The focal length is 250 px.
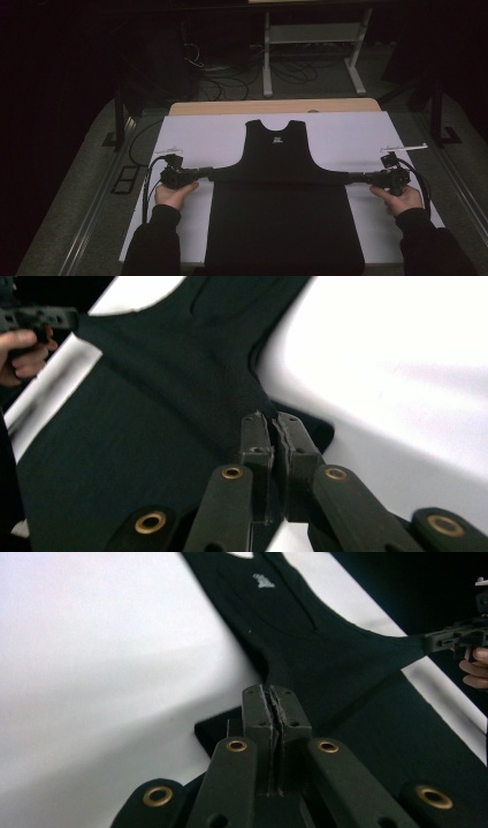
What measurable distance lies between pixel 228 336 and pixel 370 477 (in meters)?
0.17

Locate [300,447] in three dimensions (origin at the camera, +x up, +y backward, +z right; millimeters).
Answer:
(-10, -79, 18)

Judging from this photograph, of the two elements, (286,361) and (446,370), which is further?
(286,361)

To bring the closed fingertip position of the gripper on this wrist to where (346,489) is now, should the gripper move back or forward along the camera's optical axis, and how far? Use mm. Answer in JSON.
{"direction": "back", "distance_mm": 50}

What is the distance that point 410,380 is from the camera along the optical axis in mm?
136

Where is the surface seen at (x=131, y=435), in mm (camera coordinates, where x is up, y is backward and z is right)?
(-20, -249, -111)

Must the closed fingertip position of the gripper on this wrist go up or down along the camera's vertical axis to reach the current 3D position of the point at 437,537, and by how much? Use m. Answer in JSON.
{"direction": "down", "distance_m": 0.017}

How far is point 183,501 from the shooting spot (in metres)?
0.18

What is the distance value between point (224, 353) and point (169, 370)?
0.07 meters

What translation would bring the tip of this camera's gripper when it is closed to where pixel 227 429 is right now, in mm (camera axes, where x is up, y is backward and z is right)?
(-2, -68, -20)

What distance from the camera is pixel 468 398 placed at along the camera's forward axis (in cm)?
11.8

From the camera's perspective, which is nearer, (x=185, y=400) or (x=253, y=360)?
(x=253, y=360)

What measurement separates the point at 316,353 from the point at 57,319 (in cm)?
35.4

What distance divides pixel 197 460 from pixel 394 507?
13.0 centimetres

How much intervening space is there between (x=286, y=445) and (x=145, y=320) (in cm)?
31.7

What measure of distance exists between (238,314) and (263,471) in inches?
7.86

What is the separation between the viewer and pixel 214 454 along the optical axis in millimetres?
183

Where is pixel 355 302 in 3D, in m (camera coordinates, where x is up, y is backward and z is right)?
(0.081, -0.177, 0.080)

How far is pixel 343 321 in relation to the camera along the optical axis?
17.6 centimetres

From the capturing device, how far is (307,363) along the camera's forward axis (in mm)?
176

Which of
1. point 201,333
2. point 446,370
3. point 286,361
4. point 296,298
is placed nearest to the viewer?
point 446,370

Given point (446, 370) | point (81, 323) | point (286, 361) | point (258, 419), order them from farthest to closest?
point (81, 323) → point (286, 361) → point (446, 370) → point (258, 419)

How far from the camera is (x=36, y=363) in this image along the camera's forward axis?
35.8cm

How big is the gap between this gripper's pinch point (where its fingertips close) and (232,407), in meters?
0.08

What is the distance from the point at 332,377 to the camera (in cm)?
16.1

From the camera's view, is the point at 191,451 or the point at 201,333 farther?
the point at 201,333

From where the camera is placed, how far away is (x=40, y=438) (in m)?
0.35
